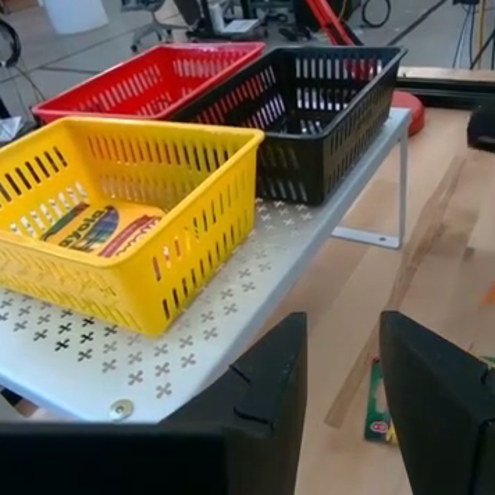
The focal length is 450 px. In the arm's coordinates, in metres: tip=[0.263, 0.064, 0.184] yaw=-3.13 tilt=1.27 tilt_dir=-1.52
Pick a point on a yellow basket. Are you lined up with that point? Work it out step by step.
Yellow basket: pixel (93, 216)
Going straight down, the gripper lands: below the image
Error right in the image ≈ -0.144 m
Error up in the image ≈ 0.152 m
Image right, in the arm's axes = (cos(yaw), sin(yaw)) = (cos(-3.13), sin(-3.13)) = (-1.000, -0.012)
Image up, in the arm's axes = (-sin(yaw), cos(yaw)) = (0.012, -1.000)
Move = error right × image right + error up × image up = -0.144 × (-1.000, -0.012) + 0.152 × (0.012, -1.000) = (0.146, -0.150) m
Target = tip + move = (0.263, 0.064) + (0.146, -0.150) = (0.409, -0.086) m
Length of the move = √(0.146² + (-0.150)²) = 0.209 m
Lined up (within 0.02 m)? 0.209 ≥ 0.02, so no
